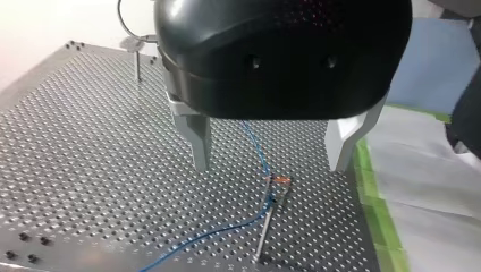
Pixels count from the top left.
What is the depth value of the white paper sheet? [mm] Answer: 720 mm
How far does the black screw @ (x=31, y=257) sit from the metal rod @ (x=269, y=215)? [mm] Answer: 327 mm
